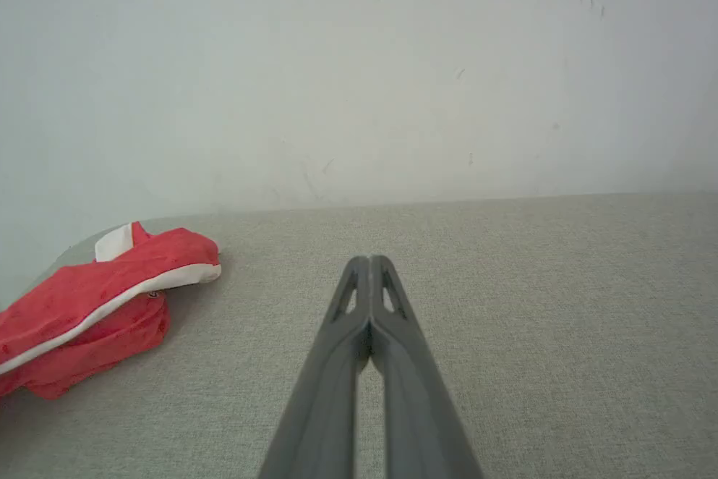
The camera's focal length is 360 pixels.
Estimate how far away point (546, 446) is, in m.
0.192
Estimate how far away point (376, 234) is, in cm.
37.5
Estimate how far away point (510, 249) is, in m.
0.338
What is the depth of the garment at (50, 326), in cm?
24.1
